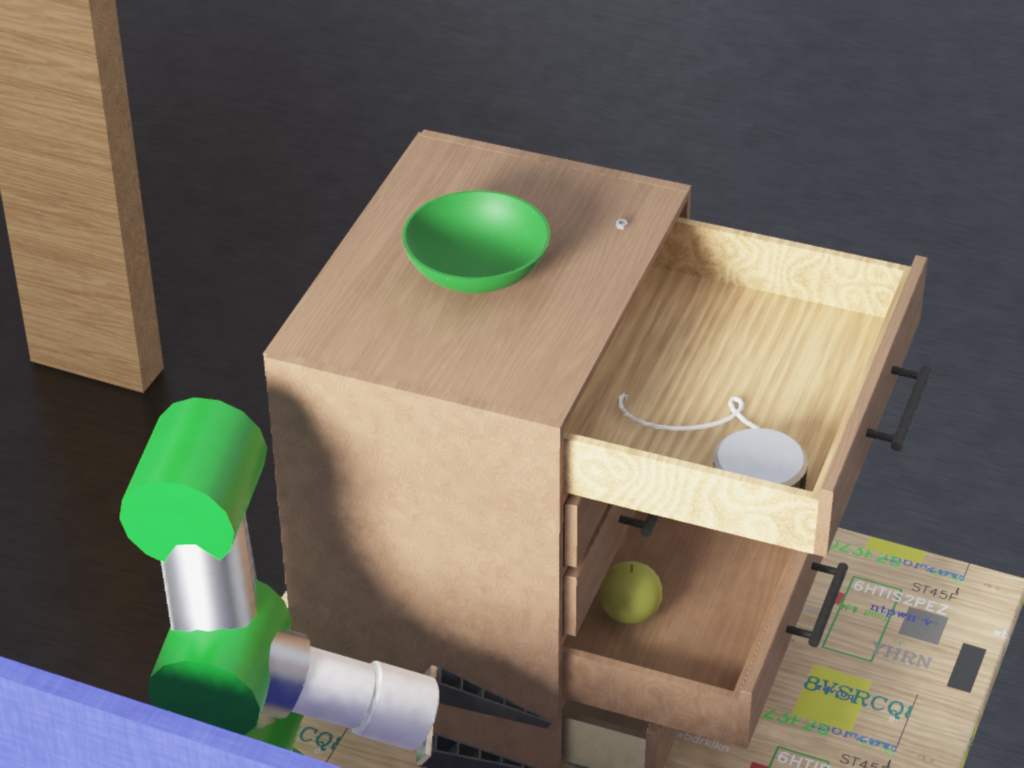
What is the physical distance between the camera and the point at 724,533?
258.9cm

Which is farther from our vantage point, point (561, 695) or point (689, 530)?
point (689, 530)

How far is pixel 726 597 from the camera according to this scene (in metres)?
2.517

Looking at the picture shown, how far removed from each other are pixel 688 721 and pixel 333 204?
217.9cm

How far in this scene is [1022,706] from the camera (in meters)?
3.475

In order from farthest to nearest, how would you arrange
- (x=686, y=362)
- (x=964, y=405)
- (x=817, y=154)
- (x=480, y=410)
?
1. (x=817, y=154)
2. (x=964, y=405)
3. (x=686, y=362)
4. (x=480, y=410)

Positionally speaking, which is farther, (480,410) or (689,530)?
(689,530)

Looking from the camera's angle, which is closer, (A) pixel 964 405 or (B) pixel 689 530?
(B) pixel 689 530

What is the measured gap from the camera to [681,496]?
2189 mm

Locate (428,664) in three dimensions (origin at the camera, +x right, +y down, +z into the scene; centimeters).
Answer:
(-8.3, 27.7, 243.2)

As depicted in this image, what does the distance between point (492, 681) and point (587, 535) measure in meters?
0.205

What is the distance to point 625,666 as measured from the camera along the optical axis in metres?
2.361

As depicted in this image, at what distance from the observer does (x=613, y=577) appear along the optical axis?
8.086 feet

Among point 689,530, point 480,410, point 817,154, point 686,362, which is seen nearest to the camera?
point 480,410

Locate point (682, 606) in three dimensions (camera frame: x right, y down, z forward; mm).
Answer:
(174, 227, 2508)

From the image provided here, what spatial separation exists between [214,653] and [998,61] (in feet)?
9.796

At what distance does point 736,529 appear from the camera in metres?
2.190

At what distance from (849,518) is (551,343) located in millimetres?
1608

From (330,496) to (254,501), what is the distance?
1500 mm

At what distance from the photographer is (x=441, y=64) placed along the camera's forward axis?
473.8 cm

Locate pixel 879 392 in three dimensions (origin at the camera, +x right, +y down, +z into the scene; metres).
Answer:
(0.337, 0.008, 2.256)

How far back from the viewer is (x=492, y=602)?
2.340 metres

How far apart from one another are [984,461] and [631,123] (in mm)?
1074
